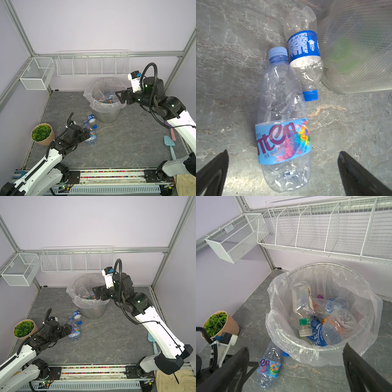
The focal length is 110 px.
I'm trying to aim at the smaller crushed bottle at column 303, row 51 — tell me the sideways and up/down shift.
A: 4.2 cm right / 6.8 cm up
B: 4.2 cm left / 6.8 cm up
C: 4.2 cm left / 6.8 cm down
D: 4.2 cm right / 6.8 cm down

A

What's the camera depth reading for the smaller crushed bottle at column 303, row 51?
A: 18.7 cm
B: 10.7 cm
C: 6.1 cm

A

